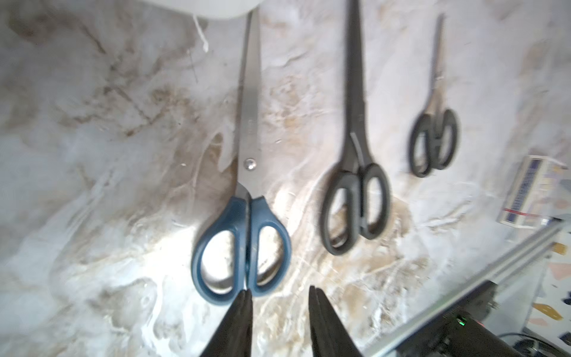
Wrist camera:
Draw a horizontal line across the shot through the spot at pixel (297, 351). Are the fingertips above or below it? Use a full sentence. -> In the shot, the fingertips are above the spot at pixel (297, 351).
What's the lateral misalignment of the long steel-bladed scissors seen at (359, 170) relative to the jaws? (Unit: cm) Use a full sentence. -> The side offset from the fingertips to the long steel-bladed scissors seen at (359, 170) works out to 5.7 cm right.
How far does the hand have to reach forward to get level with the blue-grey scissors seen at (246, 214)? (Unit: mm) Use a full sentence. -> The forward distance from the fingertips along the gripper's axis to the blue-grey scissors seen at (246, 214) is 40 mm.
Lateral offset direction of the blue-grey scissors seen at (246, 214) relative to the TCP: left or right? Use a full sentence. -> To grasp the blue-grey scissors seen at (246, 214), the jaws have to slide left.
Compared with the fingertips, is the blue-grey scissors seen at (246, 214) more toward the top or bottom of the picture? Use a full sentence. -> The blue-grey scissors seen at (246, 214) is closer to the top edge than the fingertips.
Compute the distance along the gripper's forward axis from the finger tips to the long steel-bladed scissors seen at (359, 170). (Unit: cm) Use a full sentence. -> The forward distance from the fingertips along the gripper's axis to the long steel-bladed scissors seen at (359, 170) is 7.4 cm.
